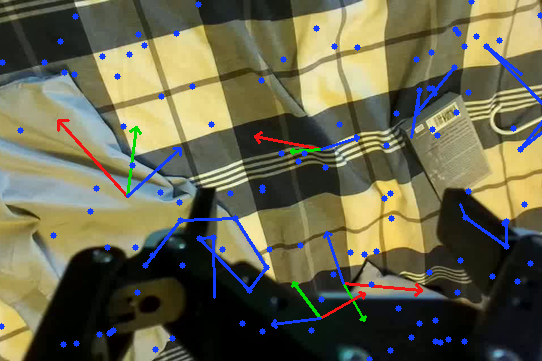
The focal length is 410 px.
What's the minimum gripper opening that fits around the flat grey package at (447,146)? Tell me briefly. Around 0.107 m across.
